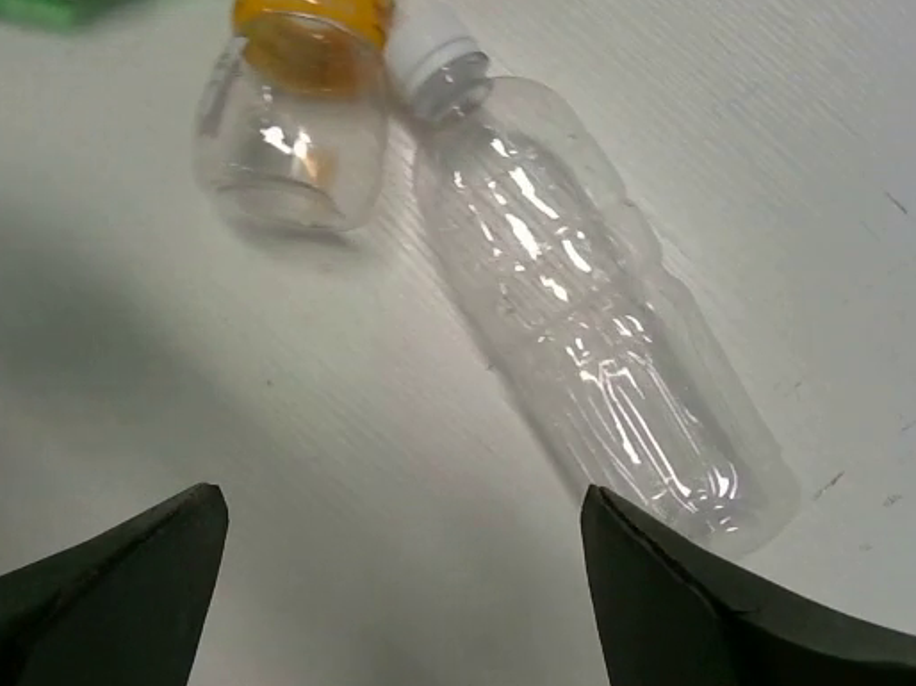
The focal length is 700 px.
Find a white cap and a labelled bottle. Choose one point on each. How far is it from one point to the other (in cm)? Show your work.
White cap: at (428, 40), depth: about 23.4 cm
Labelled bottle: at (606, 355), depth: about 27.8 cm
Offset across the image: about 12.4 cm
Depth offset = 27.8 - 23.4 = 4.4 cm
Straight-line distance = sqrt(offset across the image^2 + depth offset^2) = sqrt(12.4^2 + 4.4^2) = 13.2 cm
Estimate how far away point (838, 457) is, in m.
0.272
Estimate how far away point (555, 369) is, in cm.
27.9
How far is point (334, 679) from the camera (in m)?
0.295
